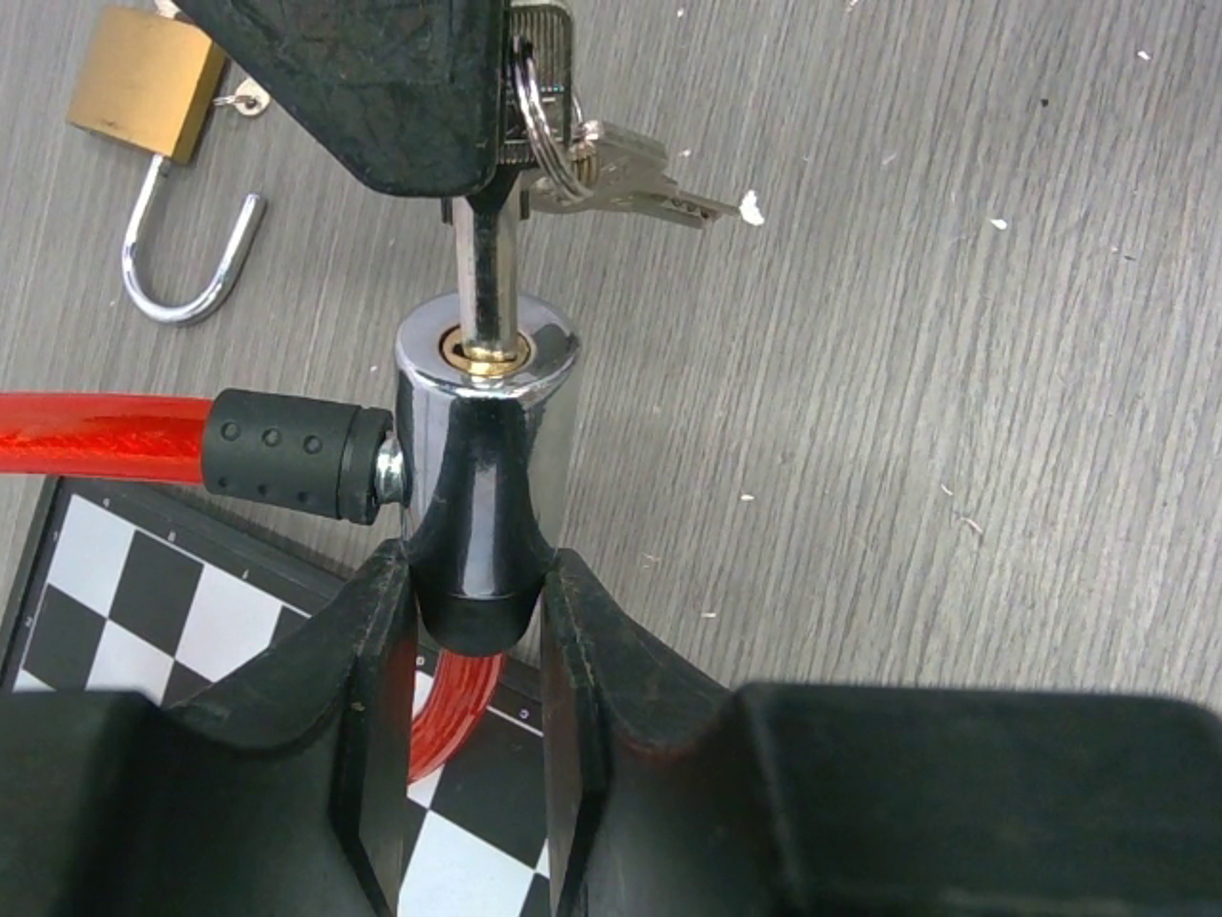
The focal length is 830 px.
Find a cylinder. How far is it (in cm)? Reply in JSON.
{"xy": [485, 425], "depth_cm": 10.1}
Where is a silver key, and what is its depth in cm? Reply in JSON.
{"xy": [621, 161], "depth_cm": 9.4}
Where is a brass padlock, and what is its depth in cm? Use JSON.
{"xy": [153, 65], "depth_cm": 32.1}
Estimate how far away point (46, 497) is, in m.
0.316
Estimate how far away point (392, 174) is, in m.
0.080
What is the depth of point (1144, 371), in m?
0.197
